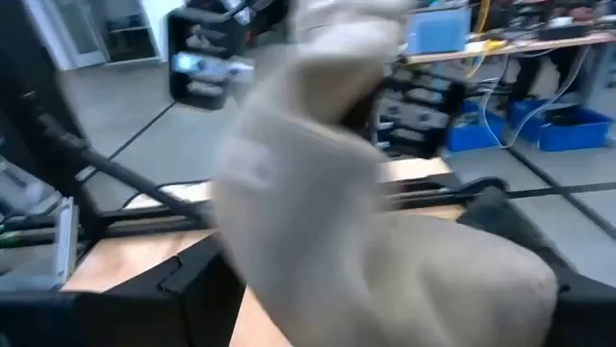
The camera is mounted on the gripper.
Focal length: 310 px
I need the actual distance from the spot at [39, 252] to the spot at [26, 166], not the on-screen one.
(A) 5 inches
(B) 9 inches
(B) 9 inches
What's the camera's distance to the spot at [11, 65]?
(A) 9 inches
(B) 19 inches
(B) 19 inches
I'd like to know the distance between the spot at [506, 40] and the spot at [528, 229].
(A) 63 inches
(B) 131 inches
(C) 189 inches
(D) 91 inches
(D) 91 inches
How far into the scene is the spot at [574, 56], counting from the camera?
(A) 93 inches
(B) 194 inches
(A) 93 inches
Find the difference in distance from the camera, the spot at [423, 30] versus the spot at [39, 252].
(A) 56 inches
(B) 29 inches
(C) 108 inches
(D) 208 inches
(A) 56 inches
Find the real distance, not the image one, between the spot at [11, 65] and the spot at [574, 56].
(A) 60 inches
(B) 125 inches
(C) 264 inches
(B) 125 inches
